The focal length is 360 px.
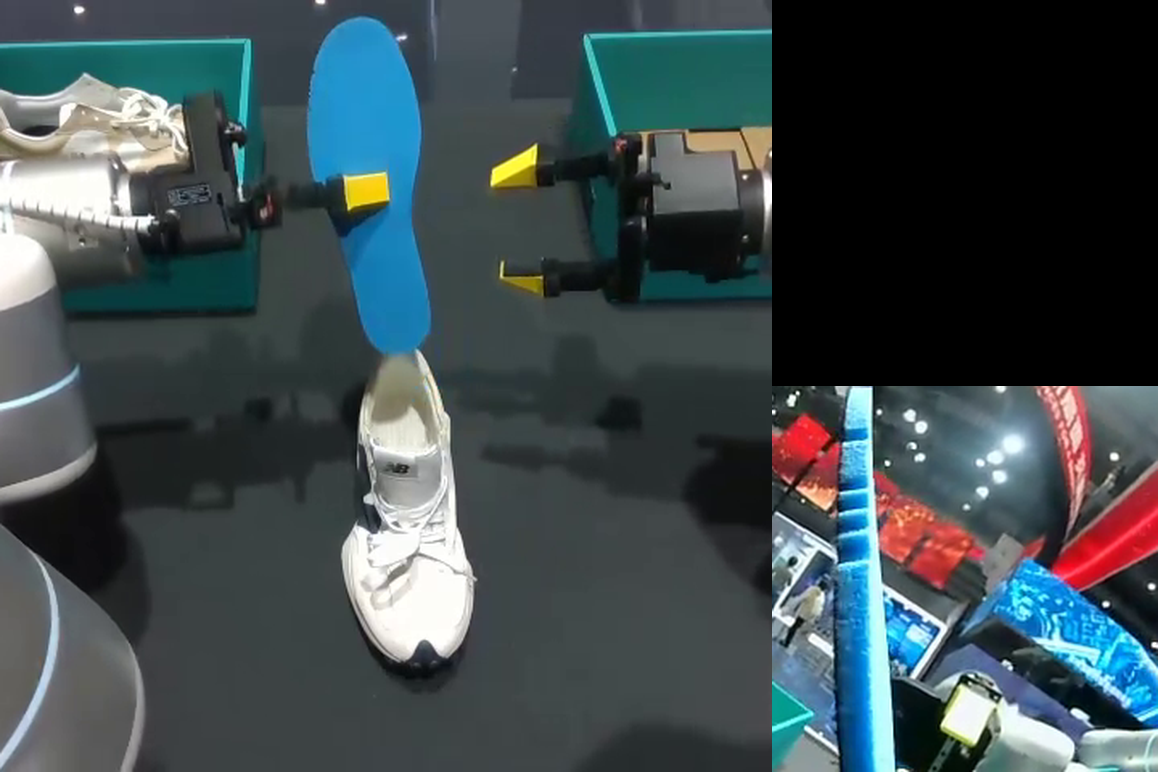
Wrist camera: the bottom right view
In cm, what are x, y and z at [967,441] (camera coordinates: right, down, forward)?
(10.7, -224.8, 562.5)

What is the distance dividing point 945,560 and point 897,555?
0.85 metres

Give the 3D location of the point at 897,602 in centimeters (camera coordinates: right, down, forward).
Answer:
(-114.5, 38.6, 608.1)

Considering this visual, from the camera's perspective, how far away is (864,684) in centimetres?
5.9

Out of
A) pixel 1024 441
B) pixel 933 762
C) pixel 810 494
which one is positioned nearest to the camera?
pixel 933 762

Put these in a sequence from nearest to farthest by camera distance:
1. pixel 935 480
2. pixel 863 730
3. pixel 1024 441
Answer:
pixel 863 730
pixel 1024 441
pixel 935 480

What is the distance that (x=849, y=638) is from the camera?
0.06m

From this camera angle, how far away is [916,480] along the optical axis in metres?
6.87

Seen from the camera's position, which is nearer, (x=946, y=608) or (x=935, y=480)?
(x=946, y=608)

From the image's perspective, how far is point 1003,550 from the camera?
6.54m

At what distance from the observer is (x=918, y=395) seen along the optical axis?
531.7cm

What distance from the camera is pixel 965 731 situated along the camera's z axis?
0.17 m

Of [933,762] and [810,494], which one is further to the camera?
[810,494]

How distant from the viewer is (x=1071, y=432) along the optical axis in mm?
4160

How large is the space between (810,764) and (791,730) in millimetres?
259

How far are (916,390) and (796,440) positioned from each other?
2.66 meters

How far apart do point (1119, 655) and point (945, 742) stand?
8.545 ft

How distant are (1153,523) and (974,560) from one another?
134.93 inches

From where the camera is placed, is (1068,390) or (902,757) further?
(1068,390)

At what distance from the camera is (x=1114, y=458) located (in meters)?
4.60

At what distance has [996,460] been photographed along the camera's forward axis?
5635 mm

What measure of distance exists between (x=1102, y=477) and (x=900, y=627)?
4031mm

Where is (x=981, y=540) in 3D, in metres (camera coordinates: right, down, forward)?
(0.316, -0.733, 6.870)
